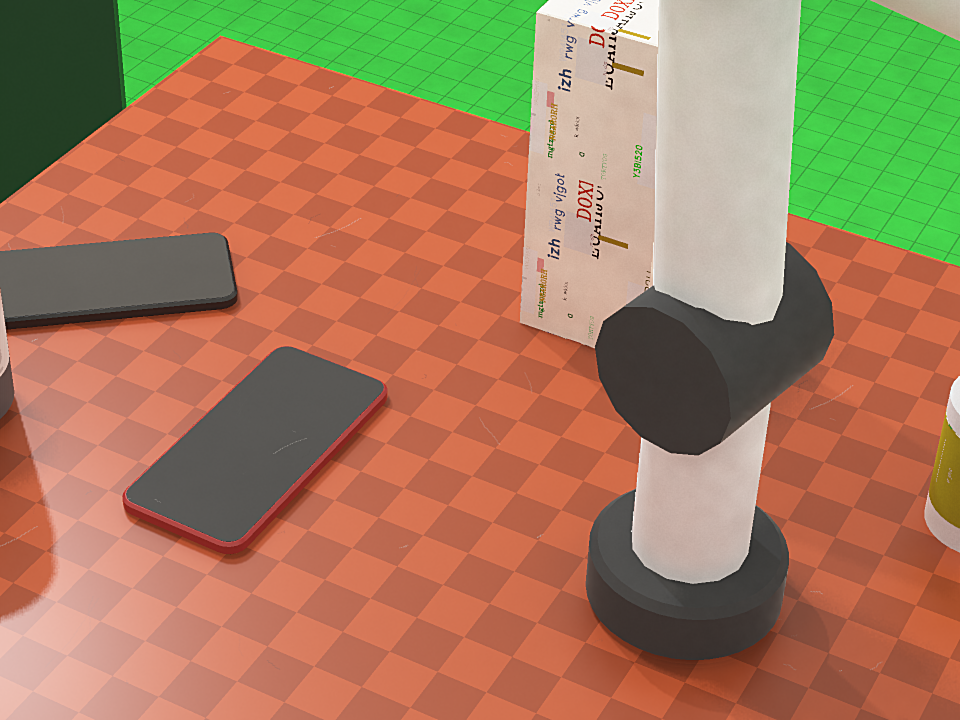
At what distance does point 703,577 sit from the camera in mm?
1003

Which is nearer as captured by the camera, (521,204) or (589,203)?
(589,203)

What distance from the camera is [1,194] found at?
235.2cm

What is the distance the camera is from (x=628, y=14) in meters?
1.09

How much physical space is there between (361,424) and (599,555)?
7.07 inches

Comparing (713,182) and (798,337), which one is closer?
(713,182)

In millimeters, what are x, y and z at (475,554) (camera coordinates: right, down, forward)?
(-2, 98, 1066)

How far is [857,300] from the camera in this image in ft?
4.08

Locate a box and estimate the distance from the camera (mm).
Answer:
(590, 164), 1129 mm

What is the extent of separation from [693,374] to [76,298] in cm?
44.2

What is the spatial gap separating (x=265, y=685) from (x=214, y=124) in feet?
1.62

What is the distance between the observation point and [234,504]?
3.533ft

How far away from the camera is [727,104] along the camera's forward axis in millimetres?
849

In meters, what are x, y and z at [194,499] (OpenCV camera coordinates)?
(-0.146, 0.071, 1.079)

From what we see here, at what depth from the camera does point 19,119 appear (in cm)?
228.6

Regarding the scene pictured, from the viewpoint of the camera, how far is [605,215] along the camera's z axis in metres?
1.14

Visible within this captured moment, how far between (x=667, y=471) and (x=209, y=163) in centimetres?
48.2

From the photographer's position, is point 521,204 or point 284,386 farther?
point 521,204
